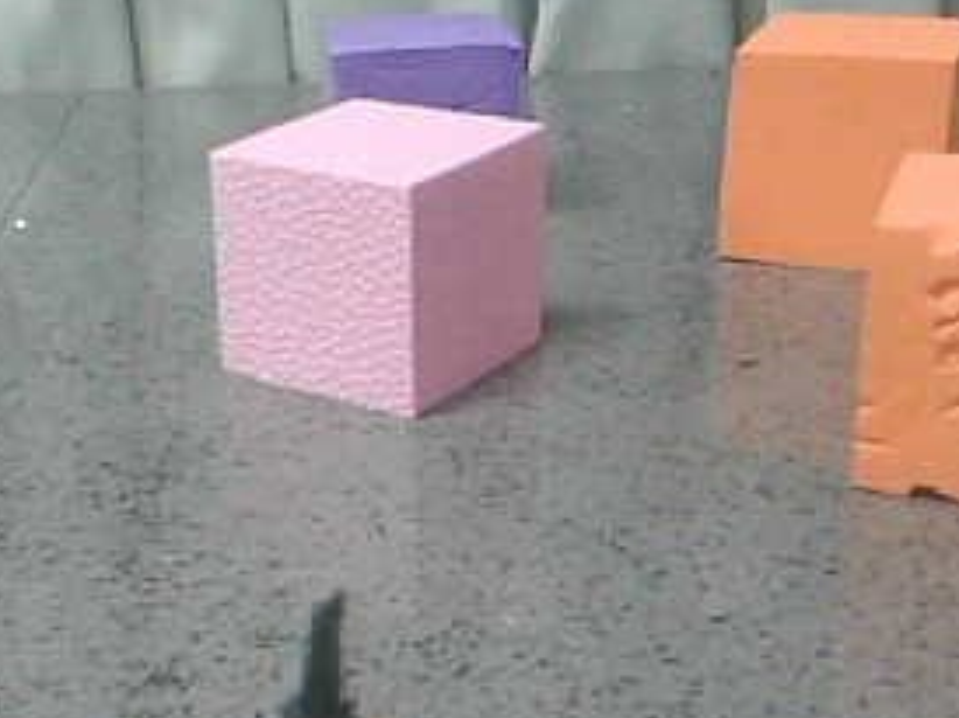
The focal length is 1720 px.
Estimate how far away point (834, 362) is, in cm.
43.4
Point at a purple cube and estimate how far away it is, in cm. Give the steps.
Pixel: (460, 64)
Edge pixels: (330, 66), (523, 66)
Size in the image = 523 - 330 = 193 px
Physical size ~ 5.9 cm
Depth = focal length * physical size / size in the image = 1720 * 5.9 / 193 = 52.6 cm
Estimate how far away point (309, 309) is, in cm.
42.3
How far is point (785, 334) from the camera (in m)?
0.453
